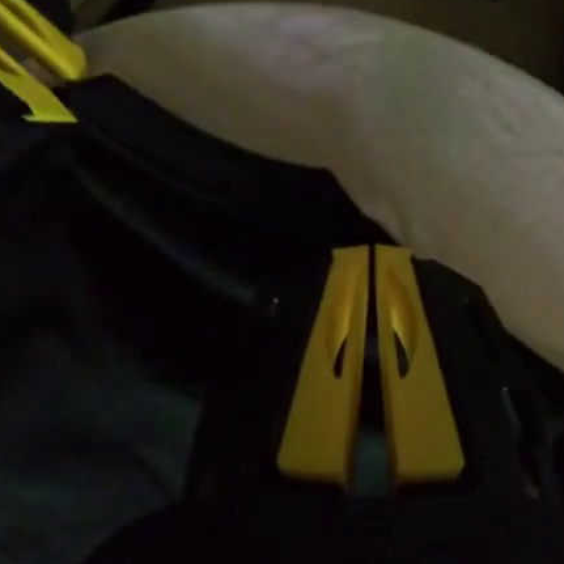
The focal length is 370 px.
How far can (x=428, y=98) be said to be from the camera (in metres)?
0.218

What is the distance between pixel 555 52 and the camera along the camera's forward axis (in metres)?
0.930

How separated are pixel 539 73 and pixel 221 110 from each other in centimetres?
130.7

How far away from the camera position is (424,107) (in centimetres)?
21.8

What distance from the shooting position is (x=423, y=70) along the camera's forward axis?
219 mm

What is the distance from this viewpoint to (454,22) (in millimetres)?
1010

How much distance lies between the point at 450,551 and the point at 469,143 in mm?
240

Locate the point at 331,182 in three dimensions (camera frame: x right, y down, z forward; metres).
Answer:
(0.030, -0.062, 0.223)

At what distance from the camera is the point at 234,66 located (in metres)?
0.234

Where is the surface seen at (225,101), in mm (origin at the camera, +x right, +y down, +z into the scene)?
(-42, -120, 234)

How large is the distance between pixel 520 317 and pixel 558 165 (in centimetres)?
11.7

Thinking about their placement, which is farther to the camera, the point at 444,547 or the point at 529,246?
the point at 529,246

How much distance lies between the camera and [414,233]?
0.218m

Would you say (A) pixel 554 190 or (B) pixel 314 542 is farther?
(A) pixel 554 190

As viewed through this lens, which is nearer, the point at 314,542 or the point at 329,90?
the point at 314,542

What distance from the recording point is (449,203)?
21.5cm

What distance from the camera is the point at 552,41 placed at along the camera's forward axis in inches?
36.72

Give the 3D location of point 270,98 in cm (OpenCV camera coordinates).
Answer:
(-1.2, -12.1, 23.0)

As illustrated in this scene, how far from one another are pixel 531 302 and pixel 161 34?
336 mm

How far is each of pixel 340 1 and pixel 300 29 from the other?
115.4 centimetres

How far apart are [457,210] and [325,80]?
125 millimetres
